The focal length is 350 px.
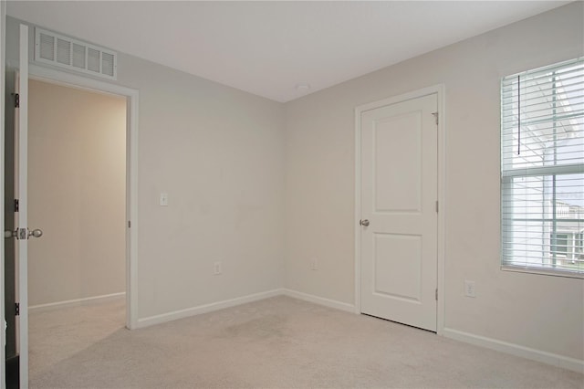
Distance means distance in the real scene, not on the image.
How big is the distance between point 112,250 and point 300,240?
2216mm

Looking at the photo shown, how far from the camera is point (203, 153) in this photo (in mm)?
3648

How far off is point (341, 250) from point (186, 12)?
8.55ft

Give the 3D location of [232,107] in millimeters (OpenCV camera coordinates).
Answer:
(-662, -964, 3916)

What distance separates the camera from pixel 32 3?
233cm

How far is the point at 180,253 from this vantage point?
3.43 meters

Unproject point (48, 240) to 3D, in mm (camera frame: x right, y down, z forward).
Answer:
(-2560, 485, 3725)

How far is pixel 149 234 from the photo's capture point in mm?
3217

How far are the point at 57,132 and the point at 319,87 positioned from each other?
2882 millimetres

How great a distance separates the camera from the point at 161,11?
2.40 m

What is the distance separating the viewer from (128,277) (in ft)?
10.2

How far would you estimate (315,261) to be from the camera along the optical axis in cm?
403

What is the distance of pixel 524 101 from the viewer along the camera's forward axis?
8.41 feet

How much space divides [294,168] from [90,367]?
283 cm

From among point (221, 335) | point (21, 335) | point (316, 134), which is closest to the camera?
point (21, 335)

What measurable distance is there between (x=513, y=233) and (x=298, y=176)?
2339 millimetres

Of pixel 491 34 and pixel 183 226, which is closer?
pixel 491 34

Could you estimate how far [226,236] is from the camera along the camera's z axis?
3836 millimetres

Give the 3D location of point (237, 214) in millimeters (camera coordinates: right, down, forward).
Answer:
(-606, 219, 3951)

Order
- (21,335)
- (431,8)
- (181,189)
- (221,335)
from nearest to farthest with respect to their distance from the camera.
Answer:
(21,335), (431,8), (221,335), (181,189)

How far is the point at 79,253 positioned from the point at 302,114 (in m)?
2.98

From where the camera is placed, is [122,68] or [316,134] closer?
[122,68]

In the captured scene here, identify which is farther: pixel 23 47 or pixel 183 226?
pixel 183 226
